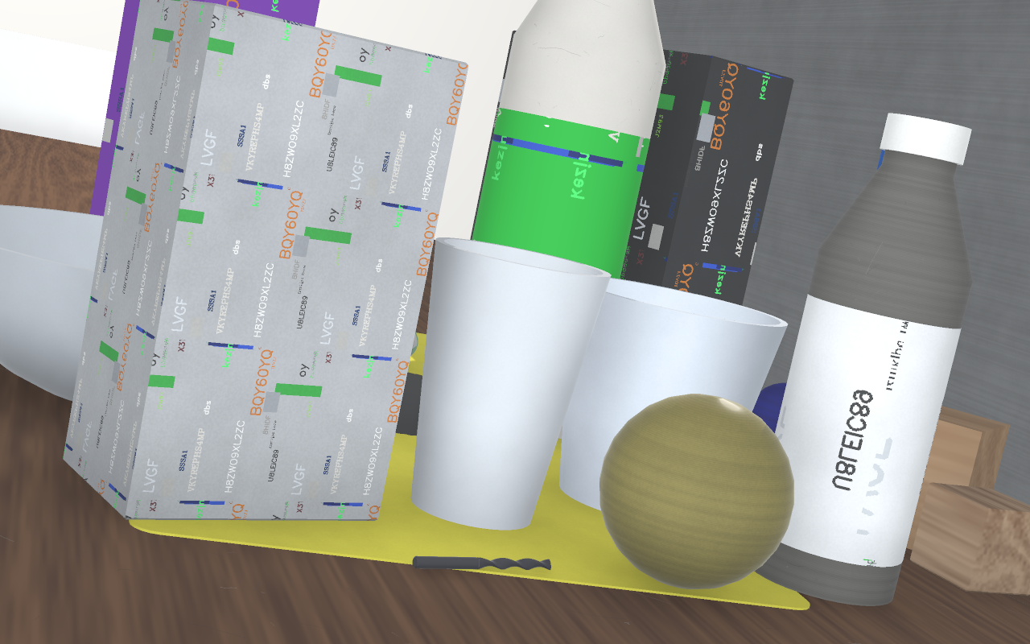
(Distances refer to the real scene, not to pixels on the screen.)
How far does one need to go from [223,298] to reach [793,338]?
1085mm

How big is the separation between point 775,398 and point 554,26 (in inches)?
9.08

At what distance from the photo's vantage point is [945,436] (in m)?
0.615

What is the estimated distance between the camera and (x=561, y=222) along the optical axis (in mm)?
675

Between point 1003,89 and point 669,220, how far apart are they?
23.42 inches

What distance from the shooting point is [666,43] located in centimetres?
187.5

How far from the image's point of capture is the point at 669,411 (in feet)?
1.574

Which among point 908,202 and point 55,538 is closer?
point 55,538

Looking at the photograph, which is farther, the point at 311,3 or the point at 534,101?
the point at 311,3

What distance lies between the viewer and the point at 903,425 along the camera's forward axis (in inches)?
20.03

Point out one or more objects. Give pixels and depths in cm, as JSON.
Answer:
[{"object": "block", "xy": [974, 539], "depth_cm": 57.0}, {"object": "ball", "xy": [696, 491], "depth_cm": 46.1}]

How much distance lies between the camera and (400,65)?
1.515ft

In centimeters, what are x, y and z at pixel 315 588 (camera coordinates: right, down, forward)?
(-5.9, 7.8, 42.0)

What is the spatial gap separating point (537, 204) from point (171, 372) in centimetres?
27.1

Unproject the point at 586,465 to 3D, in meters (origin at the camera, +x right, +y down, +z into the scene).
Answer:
(0.029, 0.058, 0.577)

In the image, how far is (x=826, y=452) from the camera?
0.513 metres

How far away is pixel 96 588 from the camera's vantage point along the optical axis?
38.6cm

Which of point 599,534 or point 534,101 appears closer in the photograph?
point 599,534
